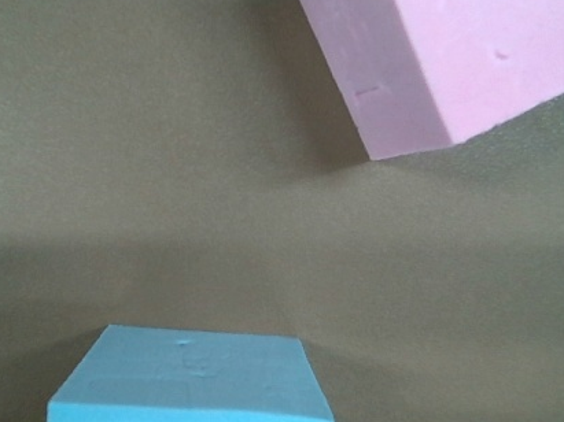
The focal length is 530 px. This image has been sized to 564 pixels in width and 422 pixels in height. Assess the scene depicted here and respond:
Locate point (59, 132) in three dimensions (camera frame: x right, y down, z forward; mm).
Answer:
(-68, -24, 157)

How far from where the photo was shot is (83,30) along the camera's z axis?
0.513 feet

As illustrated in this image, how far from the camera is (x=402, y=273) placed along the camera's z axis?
171 mm

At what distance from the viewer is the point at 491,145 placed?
0.563 feet

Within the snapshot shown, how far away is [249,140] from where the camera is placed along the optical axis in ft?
0.534

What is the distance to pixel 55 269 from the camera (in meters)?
0.159

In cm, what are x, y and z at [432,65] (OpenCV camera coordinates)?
(2.9, -2.8, 10.8)

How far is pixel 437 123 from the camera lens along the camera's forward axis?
11.3 cm

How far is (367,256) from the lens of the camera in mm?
169

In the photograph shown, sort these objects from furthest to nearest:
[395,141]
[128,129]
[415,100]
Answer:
1. [128,129]
2. [395,141]
3. [415,100]

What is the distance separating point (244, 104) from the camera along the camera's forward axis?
6.38 inches

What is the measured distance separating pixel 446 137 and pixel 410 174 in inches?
2.30

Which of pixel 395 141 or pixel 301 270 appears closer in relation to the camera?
pixel 395 141

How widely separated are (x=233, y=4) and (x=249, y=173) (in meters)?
0.050

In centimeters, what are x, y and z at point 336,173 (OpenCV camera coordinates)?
(1.7, -1.1, 16.6)

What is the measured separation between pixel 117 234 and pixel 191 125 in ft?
0.134

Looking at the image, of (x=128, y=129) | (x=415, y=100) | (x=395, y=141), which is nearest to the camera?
(x=415, y=100)

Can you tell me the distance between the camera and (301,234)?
0.547ft

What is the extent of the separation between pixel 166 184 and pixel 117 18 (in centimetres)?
5.1

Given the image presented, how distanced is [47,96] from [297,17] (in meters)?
0.079

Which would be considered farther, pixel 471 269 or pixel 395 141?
pixel 471 269
